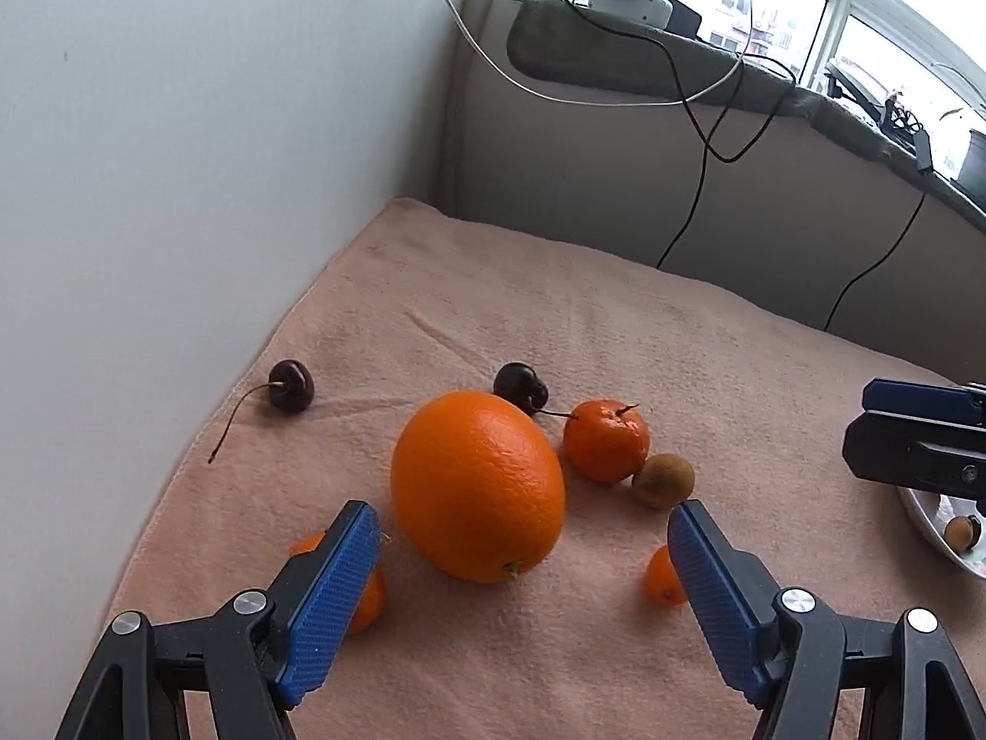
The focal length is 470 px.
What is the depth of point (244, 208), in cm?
17.3
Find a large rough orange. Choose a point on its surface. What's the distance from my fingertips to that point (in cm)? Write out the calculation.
Where the fingertips would meet: at (523, 505), depth ~ 13.1 cm
Large rough orange: at (476, 476), depth ~ 14.6 cm
Ahead = object depth - fingertip depth = 14.6 - 13.1 = 1.5 cm
Right of the fingertips ~ -1.5 cm
Down from the fingertips ~ -0.5 cm
Distance = sqrt(ahead**2 + right**2 + down**2) = sqrt(1.5**2 + (-1.5)**2 + (-0.5)**2) = 2.2 cm
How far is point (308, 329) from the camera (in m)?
0.243
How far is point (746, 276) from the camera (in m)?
0.487
